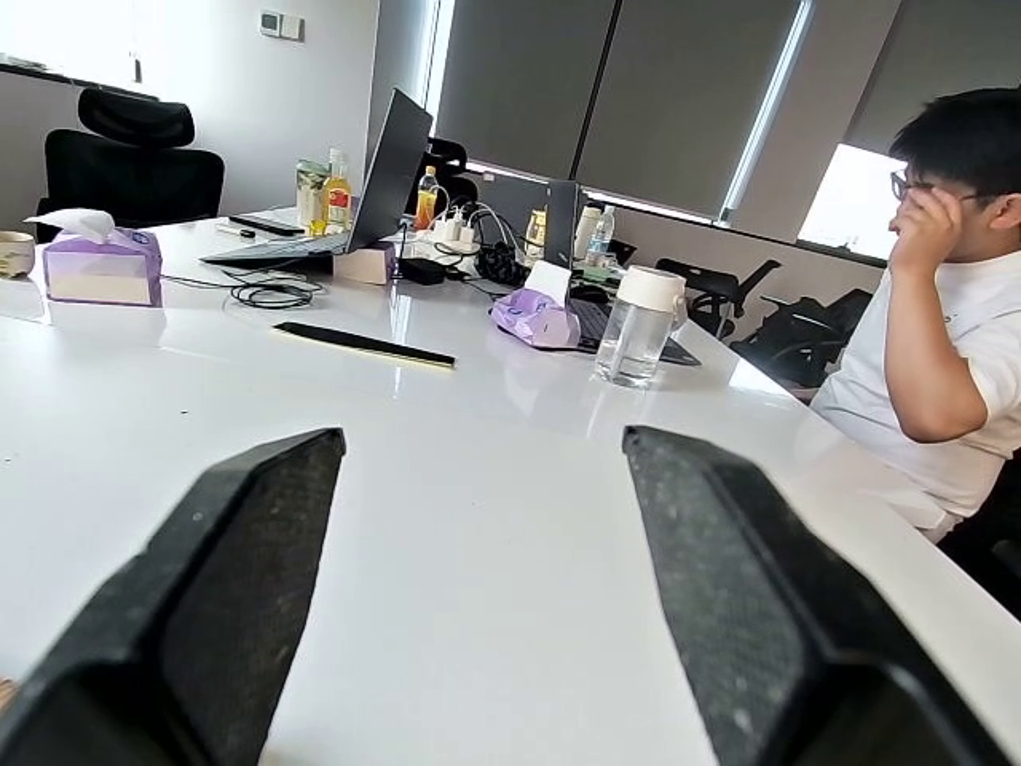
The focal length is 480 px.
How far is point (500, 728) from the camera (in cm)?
21.4
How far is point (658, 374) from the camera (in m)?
0.747
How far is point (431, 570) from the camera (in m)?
0.288
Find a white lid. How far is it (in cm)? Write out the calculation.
Pixel: (650, 288)
Edge pixels: (622, 281), (682, 297)
Apparent size = sqrt((682 - 622)^2 + (297 - 281)^2) = 62 px
Actual size: about 7.8 cm
Depth = focal length * actual size / apparent size = 480 * 7.8 / 62 = 60.4 cm
